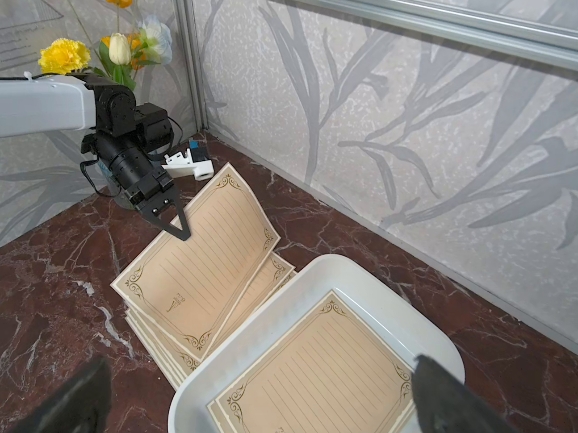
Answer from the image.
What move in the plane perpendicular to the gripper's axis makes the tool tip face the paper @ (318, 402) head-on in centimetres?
right: 8.3 / down: 35.2
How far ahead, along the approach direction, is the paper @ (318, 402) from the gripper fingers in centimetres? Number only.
20.3
